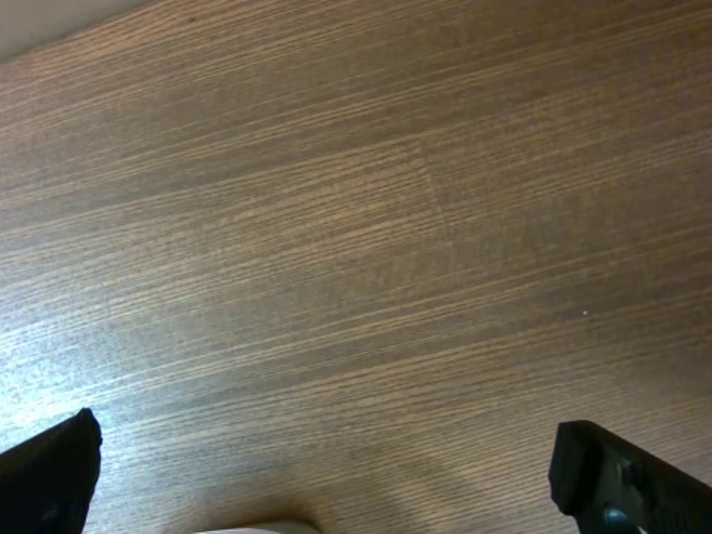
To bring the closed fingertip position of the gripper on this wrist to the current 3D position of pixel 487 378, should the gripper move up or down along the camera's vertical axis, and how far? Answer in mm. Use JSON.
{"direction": "down", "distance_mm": 23}

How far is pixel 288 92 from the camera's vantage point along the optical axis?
0.278 metres

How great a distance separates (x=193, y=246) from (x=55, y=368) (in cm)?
10.8

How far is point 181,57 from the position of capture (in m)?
0.285

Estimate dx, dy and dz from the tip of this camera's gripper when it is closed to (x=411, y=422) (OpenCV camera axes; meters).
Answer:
(0.034, 0.046, 0.158)

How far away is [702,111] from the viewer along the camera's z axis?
0.260 meters

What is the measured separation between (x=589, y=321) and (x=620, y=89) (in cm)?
12.6

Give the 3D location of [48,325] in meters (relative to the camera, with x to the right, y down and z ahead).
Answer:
(-0.181, 0.035, 0.273)

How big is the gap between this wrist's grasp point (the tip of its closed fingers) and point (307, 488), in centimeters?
18.0

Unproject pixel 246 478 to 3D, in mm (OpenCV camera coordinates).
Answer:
(-59, 114, 256)

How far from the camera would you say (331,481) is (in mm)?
252

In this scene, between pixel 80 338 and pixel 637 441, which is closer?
pixel 637 441

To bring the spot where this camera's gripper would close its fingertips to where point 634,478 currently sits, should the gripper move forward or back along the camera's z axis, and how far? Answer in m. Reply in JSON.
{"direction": "back", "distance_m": 0.019}

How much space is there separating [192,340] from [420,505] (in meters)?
0.150

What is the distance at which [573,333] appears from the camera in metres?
0.252

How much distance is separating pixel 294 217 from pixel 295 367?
0.272ft

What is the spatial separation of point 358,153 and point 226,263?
97 mm

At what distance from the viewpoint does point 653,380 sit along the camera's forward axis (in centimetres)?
24.7

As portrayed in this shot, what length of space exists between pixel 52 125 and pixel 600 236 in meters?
0.325

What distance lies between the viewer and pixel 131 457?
261 millimetres

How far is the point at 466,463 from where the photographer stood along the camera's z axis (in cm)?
24.9

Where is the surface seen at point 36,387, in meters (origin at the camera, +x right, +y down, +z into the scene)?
(-0.186, 0.070, 0.270)

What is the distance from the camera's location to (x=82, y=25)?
29.0cm

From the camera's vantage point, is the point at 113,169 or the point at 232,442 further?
the point at 113,169

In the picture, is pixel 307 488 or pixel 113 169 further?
pixel 113 169
